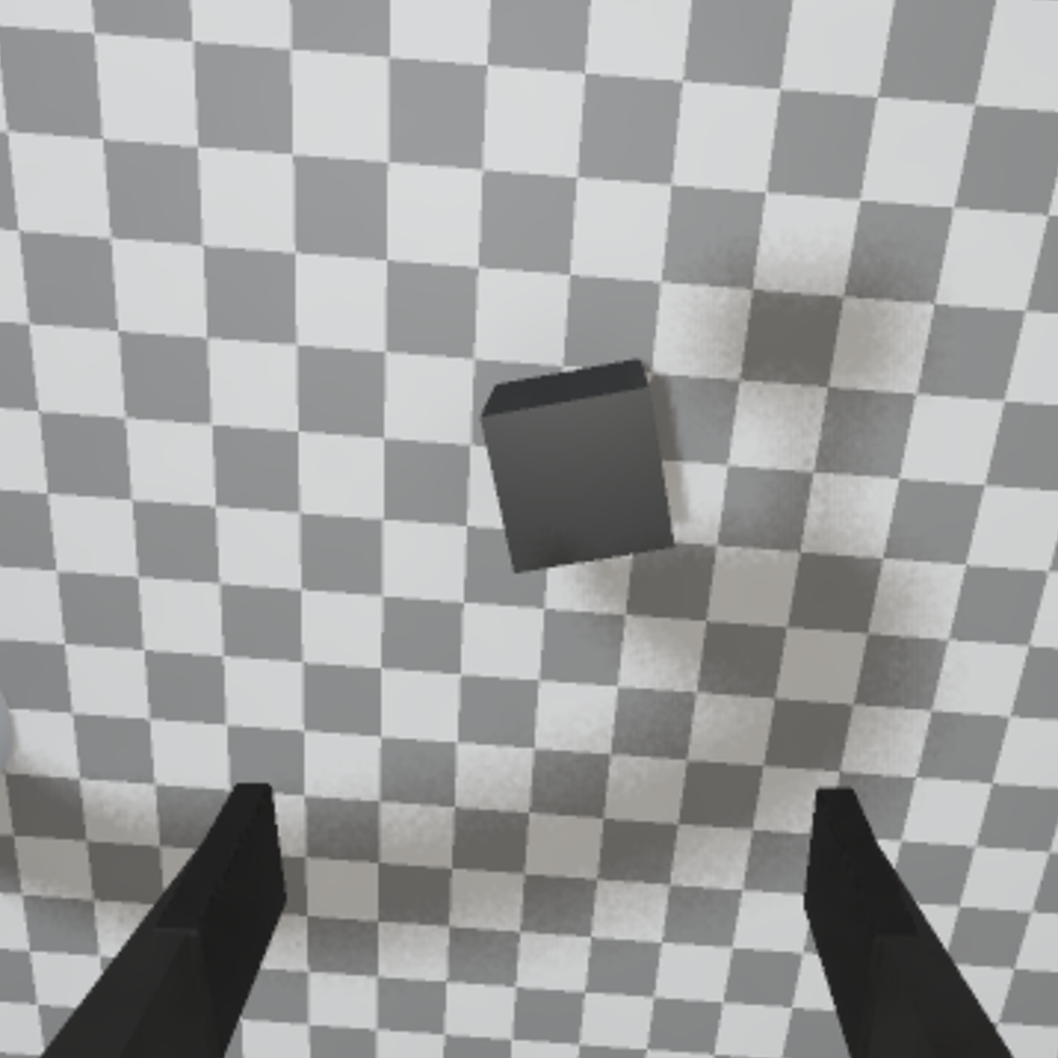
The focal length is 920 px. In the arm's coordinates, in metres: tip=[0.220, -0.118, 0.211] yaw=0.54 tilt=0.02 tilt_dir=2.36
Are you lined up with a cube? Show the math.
Cube: at (577, 465)
Going straight down, the gripper lands at: (565, 475)
Error right in the image ~ 0.004 m
Error up in the image ~ 0.003 m
Image right, in the arm's axes = (cos(yaw), sin(yaw)) = (cos(0.54), sin(0.54)) = (0.858, 0.514)
Image up, in the arm's axes = (-sin(yaw), cos(yaw)) = (-0.514, 0.858)
Move = error right * image right + error up * image up = 0.004 * (0.858, 0.514) + 0.003 * (-0.514, 0.858) = (0.002, 0.005) m
New position = tip + move = (0.220, -0.118) + (0.002, 0.005) = (0.222, -0.113) m
Distance to move = sqrt(0.002**2 + 0.005**2) = 0.005 m
Lined up (within 0.02 m)? 0.005 < 0.02, so yes
